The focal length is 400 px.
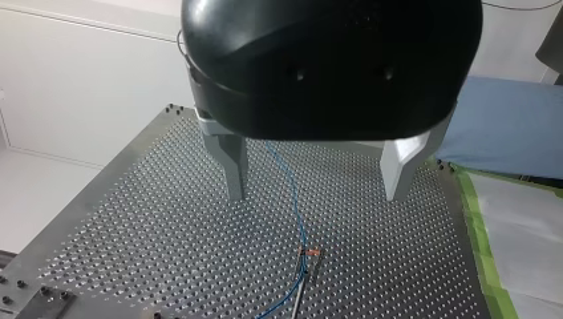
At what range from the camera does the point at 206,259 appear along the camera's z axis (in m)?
0.699

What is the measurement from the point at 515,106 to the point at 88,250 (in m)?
1.300

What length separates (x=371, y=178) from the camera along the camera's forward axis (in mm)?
995

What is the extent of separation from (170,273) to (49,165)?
1.588 metres

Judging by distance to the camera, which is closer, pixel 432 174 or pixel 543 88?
pixel 432 174

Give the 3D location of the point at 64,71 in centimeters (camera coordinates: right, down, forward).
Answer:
(-92.3, -42.0, 168.7)

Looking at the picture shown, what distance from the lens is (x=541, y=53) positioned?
4.658 ft

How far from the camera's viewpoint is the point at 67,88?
1.732 m

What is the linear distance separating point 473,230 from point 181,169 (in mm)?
659

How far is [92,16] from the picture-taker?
1.583m

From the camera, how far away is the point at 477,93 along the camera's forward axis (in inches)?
53.87

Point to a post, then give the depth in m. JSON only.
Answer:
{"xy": [312, 254], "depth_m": 0.737}

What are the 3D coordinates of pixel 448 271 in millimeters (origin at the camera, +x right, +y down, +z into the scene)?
(307, 189, 766)

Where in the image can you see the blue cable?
(303, 235)

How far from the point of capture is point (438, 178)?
3.425 feet

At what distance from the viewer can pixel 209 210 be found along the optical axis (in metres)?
0.808

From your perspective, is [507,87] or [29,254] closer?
[29,254]

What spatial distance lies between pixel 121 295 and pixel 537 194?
3.348 feet
